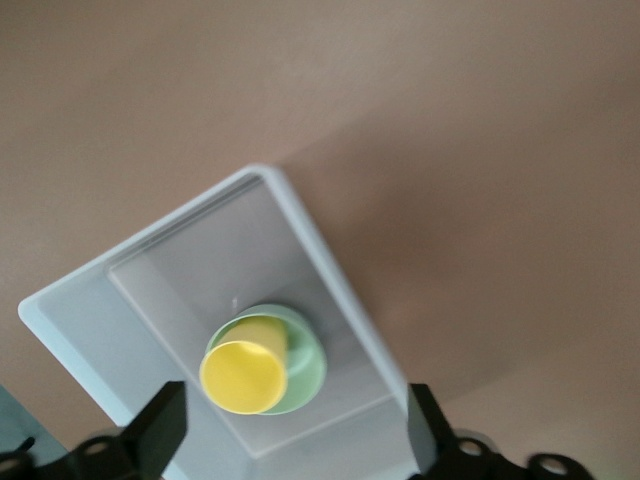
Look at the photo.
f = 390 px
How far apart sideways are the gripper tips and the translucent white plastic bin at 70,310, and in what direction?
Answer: left 21.6 centimetres
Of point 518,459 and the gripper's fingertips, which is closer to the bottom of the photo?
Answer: point 518,459
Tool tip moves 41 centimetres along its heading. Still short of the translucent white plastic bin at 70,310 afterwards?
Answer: no
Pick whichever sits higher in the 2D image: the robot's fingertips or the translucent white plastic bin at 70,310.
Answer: the translucent white plastic bin at 70,310
